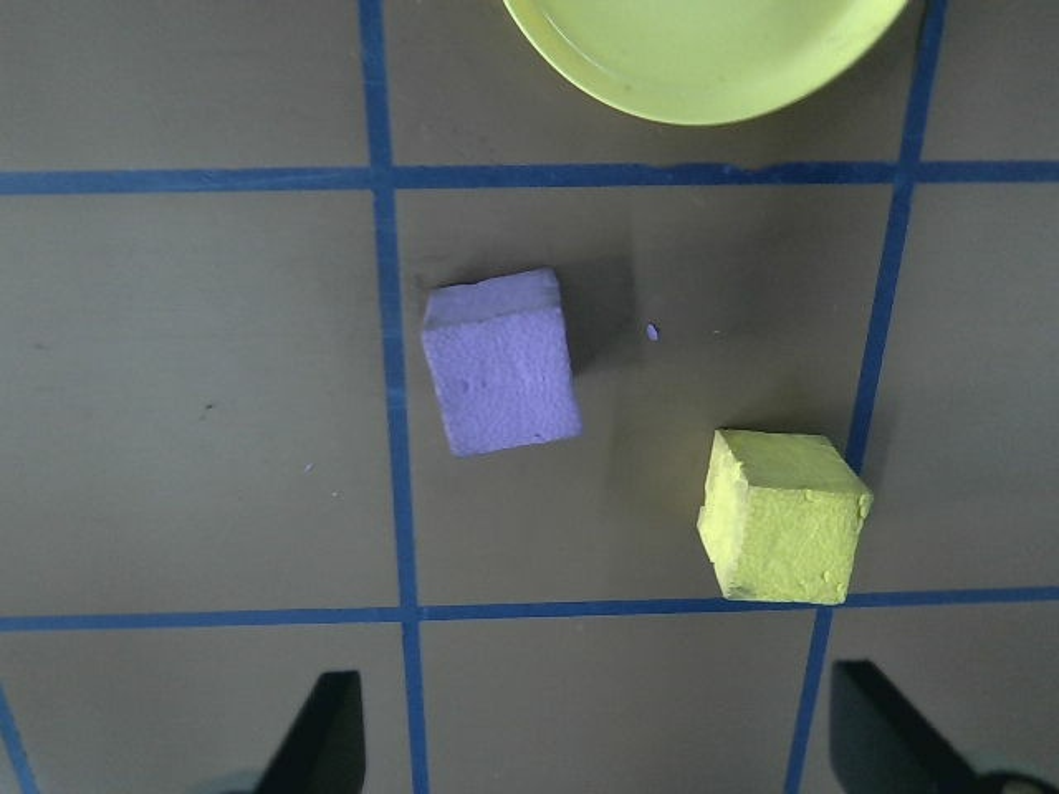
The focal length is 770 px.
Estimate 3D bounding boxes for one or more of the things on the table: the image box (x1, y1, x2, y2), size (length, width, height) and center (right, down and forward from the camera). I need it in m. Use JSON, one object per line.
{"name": "purple foam block", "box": [422, 268, 581, 457], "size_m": [0.058, 0.054, 0.064], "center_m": [-0.011, -0.019, 0.330]}
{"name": "yellow foam block", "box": [698, 430, 872, 604], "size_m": [0.058, 0.055, 0.071], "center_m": [0.114, 0.050, 0.361]}

